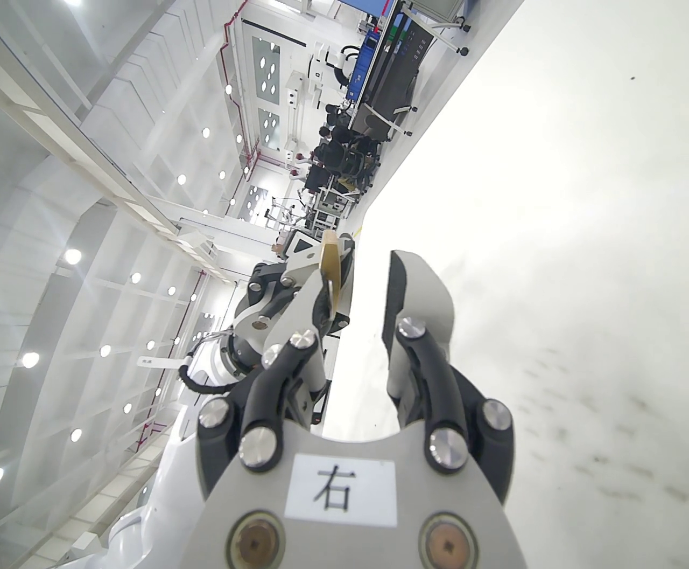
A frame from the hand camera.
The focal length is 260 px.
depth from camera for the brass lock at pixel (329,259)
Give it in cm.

14

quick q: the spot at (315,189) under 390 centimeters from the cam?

No.

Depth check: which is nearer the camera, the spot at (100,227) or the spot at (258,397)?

spot at (258,397)

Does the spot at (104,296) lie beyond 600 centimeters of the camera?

No.

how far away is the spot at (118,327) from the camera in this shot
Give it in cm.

406

